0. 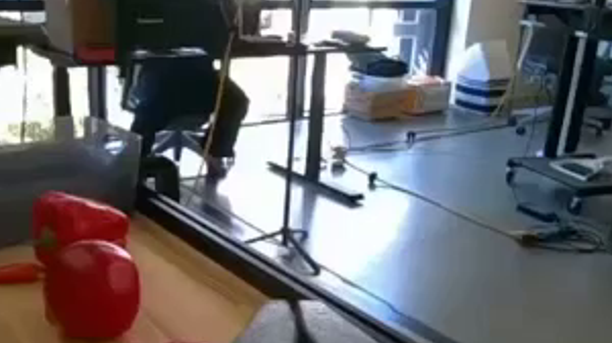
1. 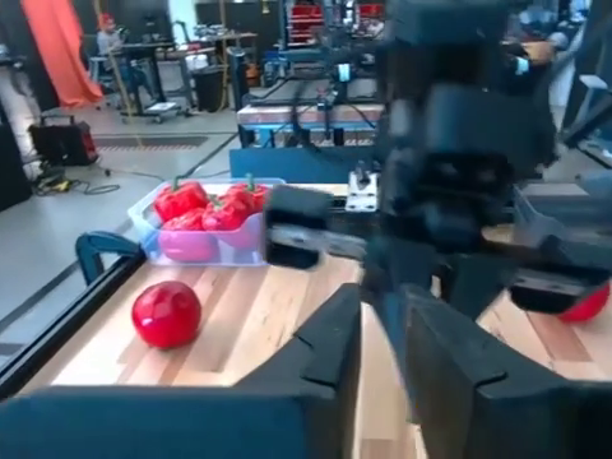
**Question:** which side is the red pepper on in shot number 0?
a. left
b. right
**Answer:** a. left

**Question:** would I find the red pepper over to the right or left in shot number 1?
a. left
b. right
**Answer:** a. left

